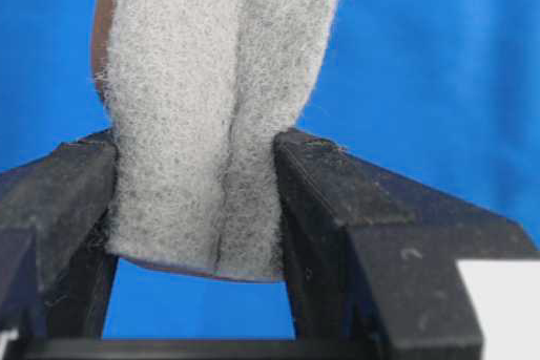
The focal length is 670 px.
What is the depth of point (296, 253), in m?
0.13
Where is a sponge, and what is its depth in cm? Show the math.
Location: (226, 3)
Opposite edges: (109, 36), (316, 75)
Span in pixels = √((316 - 109)² + (75 - 36)²) = 211 px
True span ≈ 3.9 cm
Depth = focal length × true span / span in pixels = 670 × 3.9 / 211 = 12.4 cm
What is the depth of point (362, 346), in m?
0.08
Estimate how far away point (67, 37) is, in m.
0.30
